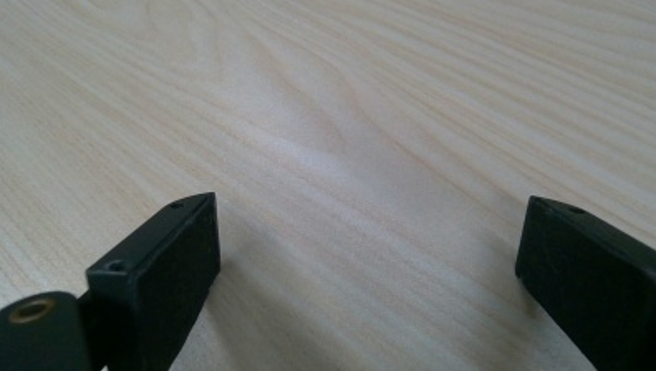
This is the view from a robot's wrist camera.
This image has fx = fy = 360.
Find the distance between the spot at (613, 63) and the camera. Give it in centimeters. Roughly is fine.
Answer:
about 14 cm
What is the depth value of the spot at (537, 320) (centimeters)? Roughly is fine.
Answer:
about 9 cm
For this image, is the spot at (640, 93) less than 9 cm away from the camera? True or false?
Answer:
false
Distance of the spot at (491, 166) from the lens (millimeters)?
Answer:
about 117 mm
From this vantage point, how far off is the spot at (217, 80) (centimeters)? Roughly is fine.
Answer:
about 14 cm
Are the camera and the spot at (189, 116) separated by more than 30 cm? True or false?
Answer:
false
